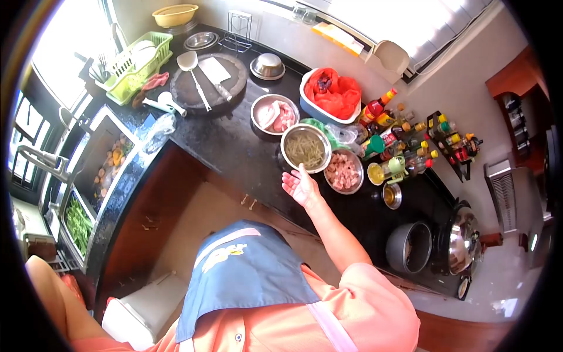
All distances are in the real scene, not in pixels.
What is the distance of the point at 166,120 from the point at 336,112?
678 mm

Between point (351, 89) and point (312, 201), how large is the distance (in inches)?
20.39

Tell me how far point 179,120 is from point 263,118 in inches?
13.78

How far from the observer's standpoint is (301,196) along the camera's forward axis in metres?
0.53

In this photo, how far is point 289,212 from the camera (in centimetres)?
63.5

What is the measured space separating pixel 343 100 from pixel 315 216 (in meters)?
0.48

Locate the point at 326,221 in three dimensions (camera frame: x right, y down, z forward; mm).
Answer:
(113, 135, 467)

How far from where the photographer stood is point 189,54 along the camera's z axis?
0.59m

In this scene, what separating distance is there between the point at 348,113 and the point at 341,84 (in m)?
0.17

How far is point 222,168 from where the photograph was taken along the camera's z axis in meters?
0.62

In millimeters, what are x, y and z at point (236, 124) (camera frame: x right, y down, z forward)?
(-192, -187, 681)

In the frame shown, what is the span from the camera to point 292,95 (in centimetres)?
86.2

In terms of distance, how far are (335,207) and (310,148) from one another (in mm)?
254

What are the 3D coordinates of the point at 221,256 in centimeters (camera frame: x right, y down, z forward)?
(-13.0, 17.4, 32.5)

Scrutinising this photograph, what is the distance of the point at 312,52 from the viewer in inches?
27.06

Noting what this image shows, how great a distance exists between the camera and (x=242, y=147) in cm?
63.8

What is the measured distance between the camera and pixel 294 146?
0.67 meters

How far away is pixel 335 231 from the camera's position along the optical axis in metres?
0.45
